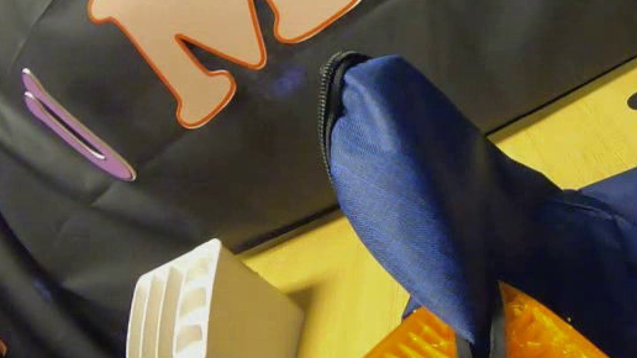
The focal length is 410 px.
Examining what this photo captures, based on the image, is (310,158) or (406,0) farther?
(310,158)

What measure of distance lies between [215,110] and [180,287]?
32.0cm

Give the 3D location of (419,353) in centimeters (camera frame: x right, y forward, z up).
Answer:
(2.3, 10.1, -5.7)

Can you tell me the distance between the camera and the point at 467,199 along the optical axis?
143 mm

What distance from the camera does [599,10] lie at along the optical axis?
39.6 cm

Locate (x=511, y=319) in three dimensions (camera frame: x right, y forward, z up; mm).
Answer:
(56, 109, -53)

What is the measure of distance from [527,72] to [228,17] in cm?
44.3

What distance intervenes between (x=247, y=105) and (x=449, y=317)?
53.9cm

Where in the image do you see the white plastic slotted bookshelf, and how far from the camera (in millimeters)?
[214, 322], 464 millimeters

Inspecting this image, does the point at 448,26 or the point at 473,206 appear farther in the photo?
the point at 448,26

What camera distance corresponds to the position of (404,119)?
12.7cm

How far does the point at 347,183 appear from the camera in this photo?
0.131 meters

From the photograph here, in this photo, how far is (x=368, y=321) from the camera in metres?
0.479

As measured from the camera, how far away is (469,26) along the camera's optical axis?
46.4cm

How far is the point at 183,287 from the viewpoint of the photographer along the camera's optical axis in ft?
1.914

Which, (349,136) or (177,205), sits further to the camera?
(177,205)

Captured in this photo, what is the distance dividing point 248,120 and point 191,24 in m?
0.188

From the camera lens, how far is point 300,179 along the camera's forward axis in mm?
683
